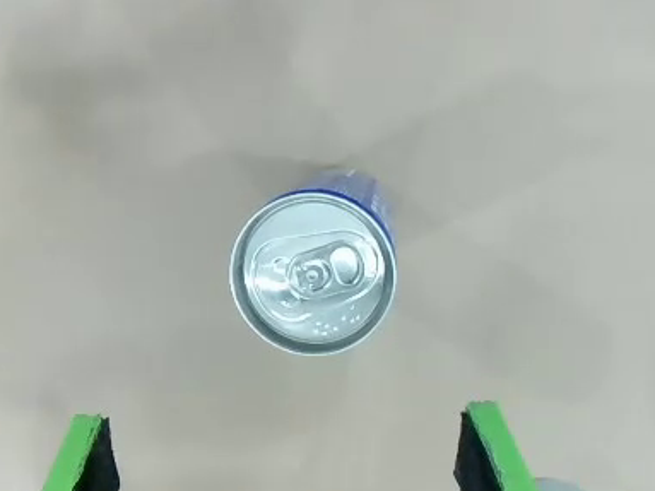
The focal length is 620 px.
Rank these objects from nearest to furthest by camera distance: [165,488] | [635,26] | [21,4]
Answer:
[635,26] → [21,4] → [165,488]

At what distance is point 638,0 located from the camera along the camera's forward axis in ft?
0.93

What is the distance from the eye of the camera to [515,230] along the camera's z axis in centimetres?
31.1

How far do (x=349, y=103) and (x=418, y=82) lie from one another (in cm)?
3.6

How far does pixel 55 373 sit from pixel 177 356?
0.276 ft

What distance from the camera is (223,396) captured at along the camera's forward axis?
343 mm

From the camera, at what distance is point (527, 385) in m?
0.33

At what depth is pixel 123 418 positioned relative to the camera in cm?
35.2

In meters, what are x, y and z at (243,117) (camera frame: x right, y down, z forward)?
(-0.043, -0.066, 0.314)

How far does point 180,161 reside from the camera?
1.053 feet

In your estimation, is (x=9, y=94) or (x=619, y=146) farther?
(x=9, y=94)

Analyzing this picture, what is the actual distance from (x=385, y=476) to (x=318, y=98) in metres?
0.21

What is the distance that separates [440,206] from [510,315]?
70mm

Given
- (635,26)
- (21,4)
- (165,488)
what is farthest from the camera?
(165,488)

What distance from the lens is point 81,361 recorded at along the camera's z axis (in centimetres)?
34.8

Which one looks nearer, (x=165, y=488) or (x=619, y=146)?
(x=619, y=146)

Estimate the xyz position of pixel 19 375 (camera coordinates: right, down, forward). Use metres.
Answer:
(-0.195, 0.083, 0.355)

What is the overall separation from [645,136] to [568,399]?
0.15 m

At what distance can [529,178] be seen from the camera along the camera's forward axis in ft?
1.00

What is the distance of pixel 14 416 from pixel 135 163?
0.627ft

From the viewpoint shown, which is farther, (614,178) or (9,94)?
(9,94)

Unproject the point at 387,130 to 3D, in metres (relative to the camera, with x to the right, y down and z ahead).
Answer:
(0.031, -0.058, 0.309)

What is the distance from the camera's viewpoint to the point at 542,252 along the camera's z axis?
31.2 centimetres
